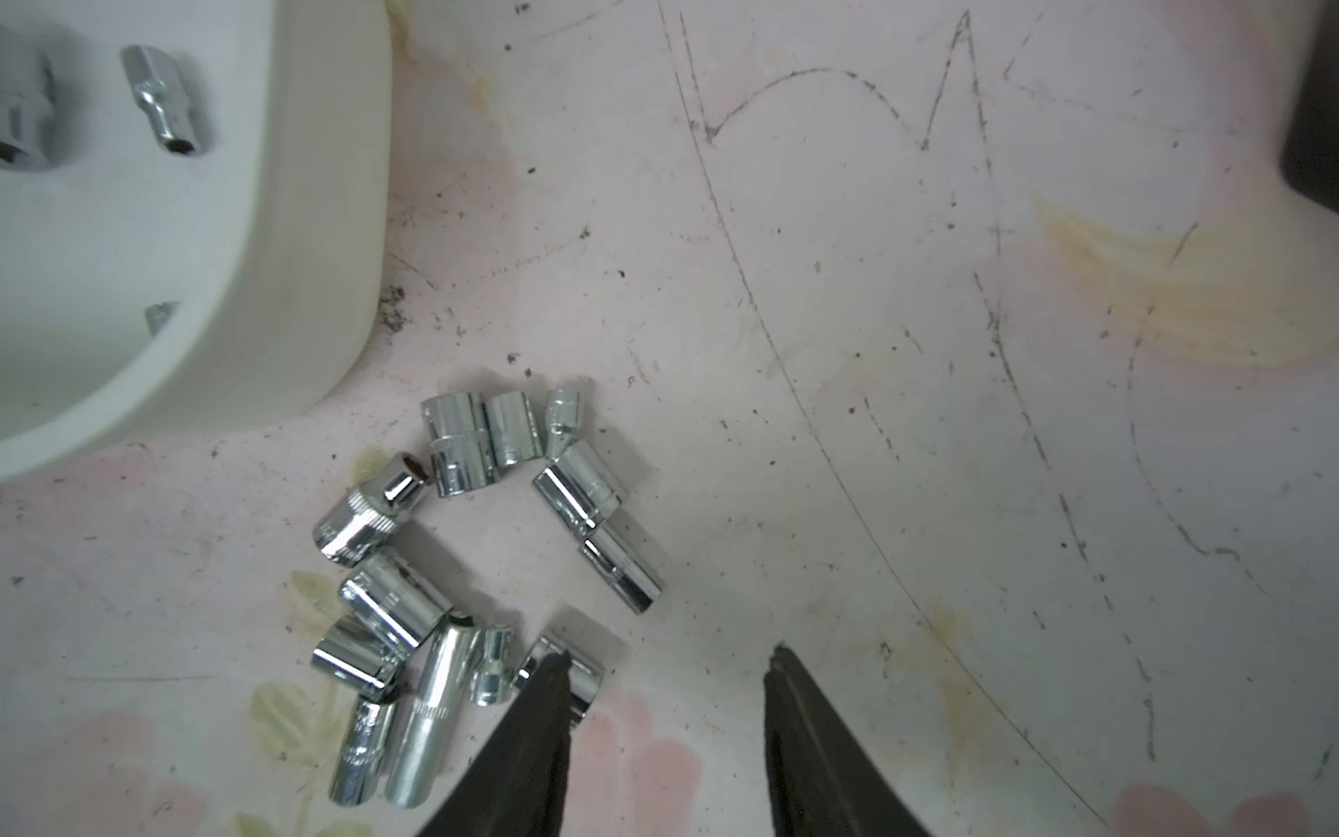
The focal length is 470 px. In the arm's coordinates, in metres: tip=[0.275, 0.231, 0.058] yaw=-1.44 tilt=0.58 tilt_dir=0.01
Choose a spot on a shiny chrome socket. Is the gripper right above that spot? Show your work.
Shiny chrome socket: pixel (453, 413)
Going straight down, the gripper lands at: (653, 609)
Error right in the image ≈ -0.057 m
Error up in the image ≈ 0.053 m
Image right, in the arm's axes = (cos(yaw), sin(yaw)) = (cos(-1.44), sin(-1.44)) = (0.130, -0.991)
Image up, in the arm's axes = (-sin(yaw), cos(yaw)) = (0.991, 0.130)
Move = error right × image right + error up × image up = -0.057 × (0.130, -0.991) + 0.053 × (0.991, 0.130) = (0.045, 0.063) m
Goal = tip + move = (0.275, 0.231) + (0.045, 0.063) = (0.320, 0.294) m
Distance to move = √(0.045² + 0.063²) = 0.077 m
Lined up (within 0.02 m)? 0.077 ≥ 0.02, so no
